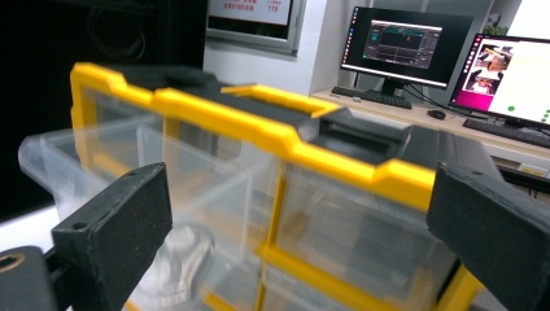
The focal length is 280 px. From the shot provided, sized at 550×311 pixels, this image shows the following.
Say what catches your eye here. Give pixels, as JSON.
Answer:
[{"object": "drawer", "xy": [97, 175]}]

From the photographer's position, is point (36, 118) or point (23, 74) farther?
point (36, 118)

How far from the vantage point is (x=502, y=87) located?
1.297 metres

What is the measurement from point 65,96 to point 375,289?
149.0 cm

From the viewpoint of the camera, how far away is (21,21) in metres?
1.027

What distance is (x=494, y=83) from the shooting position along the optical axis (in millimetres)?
1307

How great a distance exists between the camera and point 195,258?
160mm

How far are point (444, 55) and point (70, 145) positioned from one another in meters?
1.629

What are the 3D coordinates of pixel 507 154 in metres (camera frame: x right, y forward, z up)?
(0.909, 1.090, 0.001)

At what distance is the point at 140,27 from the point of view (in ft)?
4.096

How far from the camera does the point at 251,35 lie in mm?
1412

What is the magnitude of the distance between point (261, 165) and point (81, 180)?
0.097m

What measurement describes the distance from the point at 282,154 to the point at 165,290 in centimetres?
10.2

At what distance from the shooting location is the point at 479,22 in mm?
2578

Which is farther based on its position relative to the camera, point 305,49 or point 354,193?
point 305,49

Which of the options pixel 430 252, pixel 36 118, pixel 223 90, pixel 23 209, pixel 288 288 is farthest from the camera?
pixel 23 209

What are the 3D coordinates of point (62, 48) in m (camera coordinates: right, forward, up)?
(-0.879, 1.161, 0.444)

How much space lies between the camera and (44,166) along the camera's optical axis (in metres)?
0.160
